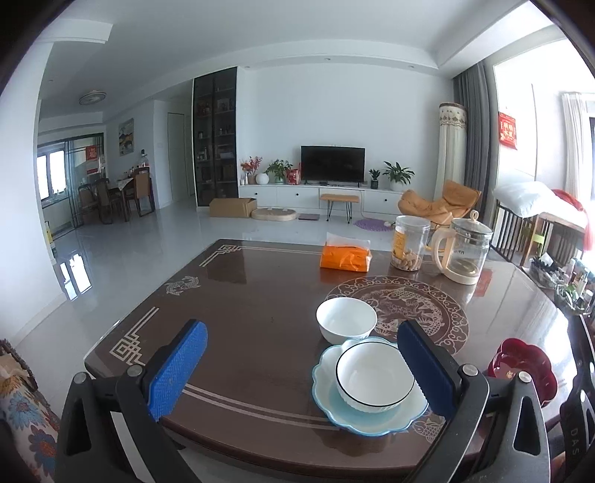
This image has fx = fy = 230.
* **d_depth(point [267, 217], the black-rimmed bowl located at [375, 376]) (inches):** 102.9
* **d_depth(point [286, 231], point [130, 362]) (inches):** 86.7
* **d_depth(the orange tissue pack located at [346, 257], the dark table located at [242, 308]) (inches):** 6.2
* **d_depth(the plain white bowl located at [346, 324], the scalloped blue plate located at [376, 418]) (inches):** 7.5
